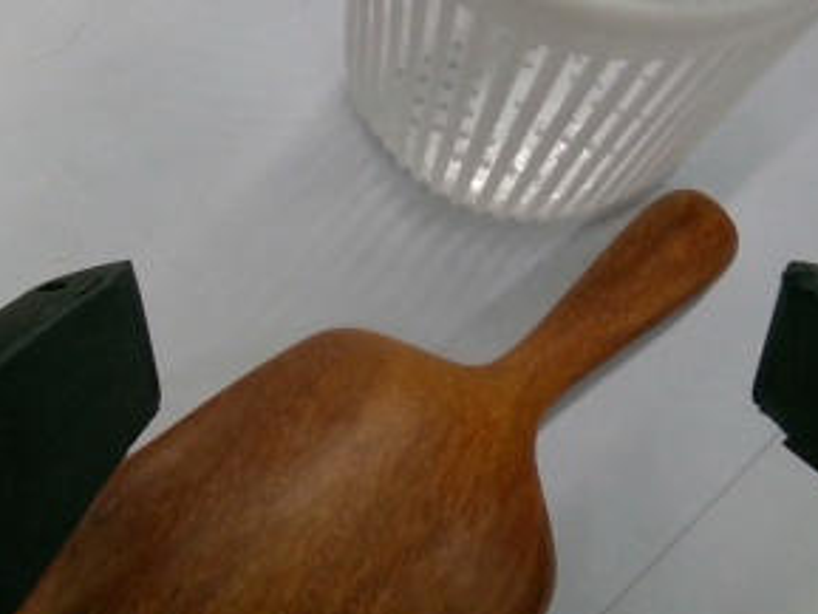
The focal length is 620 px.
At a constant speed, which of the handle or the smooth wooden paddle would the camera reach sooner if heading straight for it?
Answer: The smooth wooden paddle
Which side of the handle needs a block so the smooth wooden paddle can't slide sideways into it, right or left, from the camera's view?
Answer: Left
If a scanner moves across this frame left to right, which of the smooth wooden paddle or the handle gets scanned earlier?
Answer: The smooth wooden paddle
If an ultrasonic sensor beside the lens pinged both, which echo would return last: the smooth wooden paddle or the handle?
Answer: The handle
